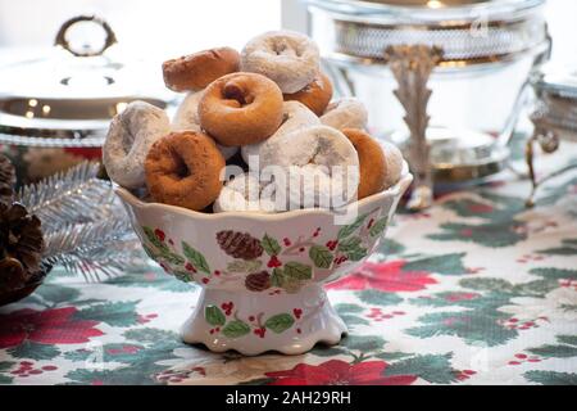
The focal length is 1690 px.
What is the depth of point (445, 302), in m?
1.366
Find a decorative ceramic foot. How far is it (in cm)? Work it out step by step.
Pixel: (264, 321)
Edges: (183, 325), (341, 320)
Apparent size = sqrt((341 - 183)^2 + (325 - 320)^2) = 158 px
Actual size: about 11.7 cm
Distance = focal length * actual size / apparent size = 1690 * 11.7 / 158 = 125.1 cm
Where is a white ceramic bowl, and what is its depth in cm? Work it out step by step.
Pixel: (263, 267)
Edges: (166, 270), (376, 247)
Apparent size = sqrt((376 - 166)^2 + (270 - 247)^2) = 211 px
Actual size: about 15.2 cm
Distance = focal length * actual size / apparent size = 1690 * 15.2 / 211 = 121.7 cm
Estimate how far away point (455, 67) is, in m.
1.630
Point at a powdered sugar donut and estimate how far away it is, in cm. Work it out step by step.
Pixel: (314, 167)
Edges: (260, 150), (358, 181)
Apparent size = sqrt((358 - 260)^2 + (181 - 150)^2) = 103 px
Actual size: about 7.2 cm
Distance = focal length * actual size / apparent size = 1690 * 7.2 / 103 = 118.1 cm
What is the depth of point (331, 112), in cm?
125.2
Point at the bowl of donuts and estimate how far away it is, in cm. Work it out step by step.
Pixel: (257, 190)
Edges: (223, 49), (292, 352)
Apparent size = sqrt((292 - 223)^2 + (352 - 49)^2) = 311 px
Actual size: about 22.2 cm
Distance = focal length * actual size / apparent size = 1690 * 22.2 / 311 = 120.6 cm
